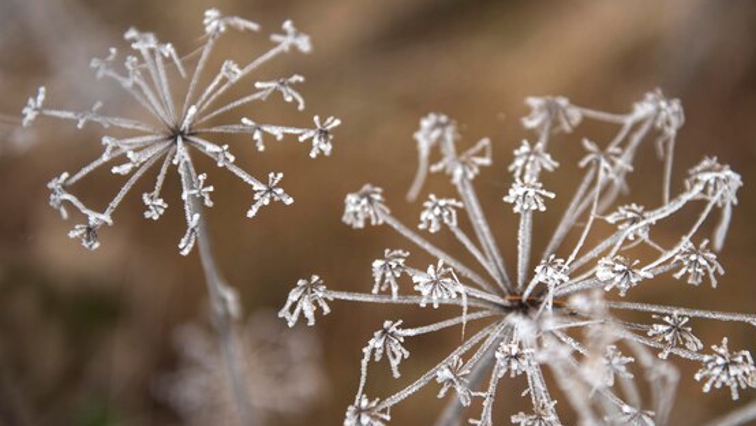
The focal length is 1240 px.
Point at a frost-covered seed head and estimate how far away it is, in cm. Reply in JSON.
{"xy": [179, 123], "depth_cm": 19.0}
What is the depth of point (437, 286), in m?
0.18
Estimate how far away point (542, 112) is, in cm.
20.7
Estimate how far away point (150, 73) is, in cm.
20.0
